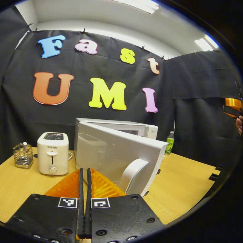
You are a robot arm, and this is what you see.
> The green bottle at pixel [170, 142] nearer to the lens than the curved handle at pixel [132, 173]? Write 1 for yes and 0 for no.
0
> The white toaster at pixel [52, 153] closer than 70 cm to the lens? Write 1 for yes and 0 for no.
1
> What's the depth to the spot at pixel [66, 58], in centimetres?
69.9 cm.
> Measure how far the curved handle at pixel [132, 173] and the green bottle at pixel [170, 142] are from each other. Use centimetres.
75.7 cm.
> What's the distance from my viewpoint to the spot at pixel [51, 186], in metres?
0.239 m.
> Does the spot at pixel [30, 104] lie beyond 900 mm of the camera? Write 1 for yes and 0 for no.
0
